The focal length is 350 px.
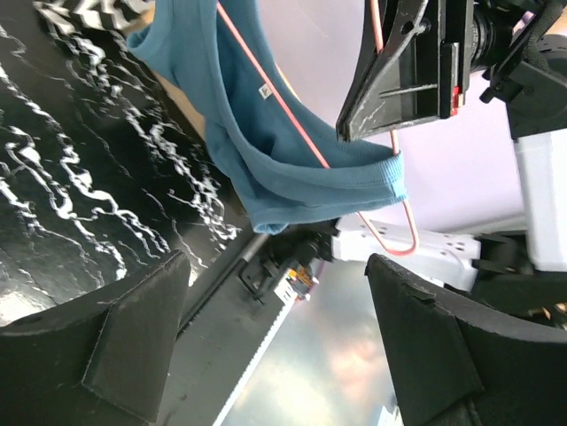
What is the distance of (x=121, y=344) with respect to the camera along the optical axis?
3.51 inches

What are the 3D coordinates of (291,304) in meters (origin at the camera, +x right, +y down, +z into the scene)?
(0.013, 0.161, 0.628)

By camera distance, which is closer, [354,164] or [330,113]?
[354,164]

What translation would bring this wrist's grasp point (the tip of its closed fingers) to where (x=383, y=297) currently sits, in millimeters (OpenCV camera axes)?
(40, 12, -15)

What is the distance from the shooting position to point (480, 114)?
653mm

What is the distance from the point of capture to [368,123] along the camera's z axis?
225 mm

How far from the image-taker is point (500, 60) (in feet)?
0.96

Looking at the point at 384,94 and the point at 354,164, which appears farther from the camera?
the point at 354,164

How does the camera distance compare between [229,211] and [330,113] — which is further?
[330,113]

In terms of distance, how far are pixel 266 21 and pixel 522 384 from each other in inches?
31.38

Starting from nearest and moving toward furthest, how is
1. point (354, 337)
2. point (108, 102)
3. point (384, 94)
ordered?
point (384, 94) < point (108, 102) < point (354, 337)

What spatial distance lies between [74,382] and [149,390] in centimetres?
4.4

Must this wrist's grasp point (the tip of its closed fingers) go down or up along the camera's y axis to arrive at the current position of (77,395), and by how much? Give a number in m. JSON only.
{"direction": "down", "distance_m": 0.017}

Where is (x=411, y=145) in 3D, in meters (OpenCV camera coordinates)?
(0.275, -0.155, 0.748)

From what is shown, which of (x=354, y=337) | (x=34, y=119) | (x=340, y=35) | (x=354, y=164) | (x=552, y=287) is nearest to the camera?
(x=354, y=164)

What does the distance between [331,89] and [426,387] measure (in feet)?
2.40

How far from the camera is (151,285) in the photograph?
109mm

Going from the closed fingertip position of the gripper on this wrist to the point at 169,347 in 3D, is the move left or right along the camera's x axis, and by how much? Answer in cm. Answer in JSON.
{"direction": "left", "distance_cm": 4.1}

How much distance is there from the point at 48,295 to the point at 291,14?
0.65m

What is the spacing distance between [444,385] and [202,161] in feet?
1.77

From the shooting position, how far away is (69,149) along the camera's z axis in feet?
1.43

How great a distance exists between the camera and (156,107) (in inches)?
21.40

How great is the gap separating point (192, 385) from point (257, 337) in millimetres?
128

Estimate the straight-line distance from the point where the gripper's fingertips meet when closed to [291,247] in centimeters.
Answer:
42.9

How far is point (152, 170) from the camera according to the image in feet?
1.68

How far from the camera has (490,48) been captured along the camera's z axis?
0.28 m

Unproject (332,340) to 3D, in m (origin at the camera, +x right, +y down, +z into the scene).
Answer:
(0.095, 0.244, 0.680)
